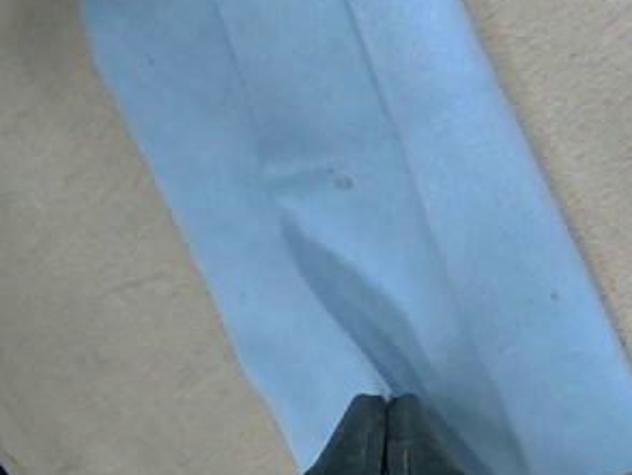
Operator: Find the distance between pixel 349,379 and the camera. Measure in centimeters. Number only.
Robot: 16.6
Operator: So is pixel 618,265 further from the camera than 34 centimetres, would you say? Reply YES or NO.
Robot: NO
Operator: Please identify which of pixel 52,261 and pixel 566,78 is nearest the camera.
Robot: pixel 566,78
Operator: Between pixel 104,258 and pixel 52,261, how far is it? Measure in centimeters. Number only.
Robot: 1.6
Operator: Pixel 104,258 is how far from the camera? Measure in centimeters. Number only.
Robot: 19.3
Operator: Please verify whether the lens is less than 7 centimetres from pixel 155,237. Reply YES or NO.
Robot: NO
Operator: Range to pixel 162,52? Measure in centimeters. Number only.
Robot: 17.9
